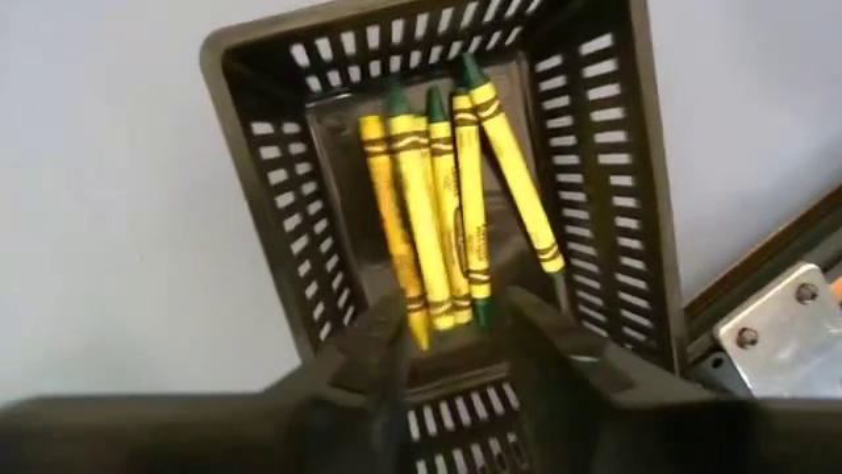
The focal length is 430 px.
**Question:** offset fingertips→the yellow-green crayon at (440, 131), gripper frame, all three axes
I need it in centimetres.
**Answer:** 0.4 left, 3.7 up, 5.4 forward

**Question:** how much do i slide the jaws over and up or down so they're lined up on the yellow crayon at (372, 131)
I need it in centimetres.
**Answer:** 2.7 left, 3.7 up

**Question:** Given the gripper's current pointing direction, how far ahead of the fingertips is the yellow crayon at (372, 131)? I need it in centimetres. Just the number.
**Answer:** 5.3

